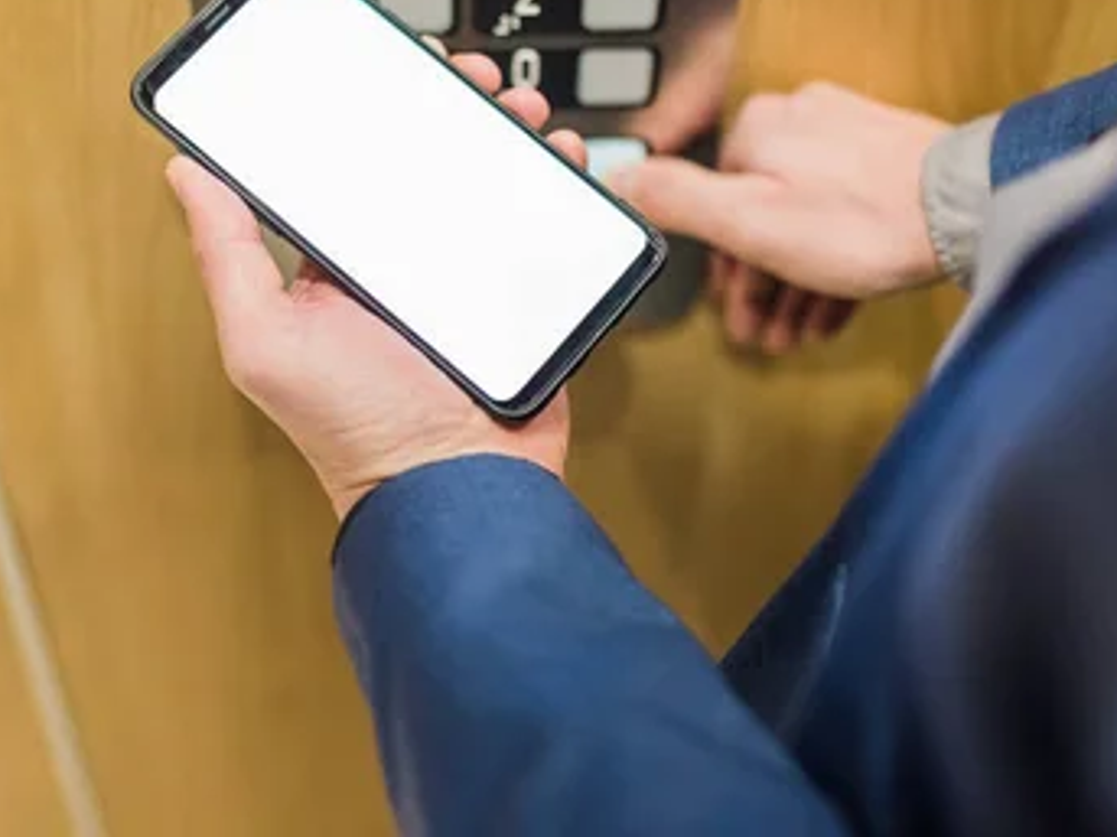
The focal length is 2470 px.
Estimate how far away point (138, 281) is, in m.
0.733
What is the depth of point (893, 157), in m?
0.692
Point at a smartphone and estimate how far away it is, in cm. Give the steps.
Position in the image: (398, 180)
Opposite edges: (197, 17), (600, 337)
Apparent size = √((600 − 197)² + (337 − 17)²) = 515 px
Real size ≈ 14.0 cm
Distance = focal length × real size / apparent size = 2470 × 14.0 / 515 = 67.1 cm
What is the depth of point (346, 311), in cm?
67.1
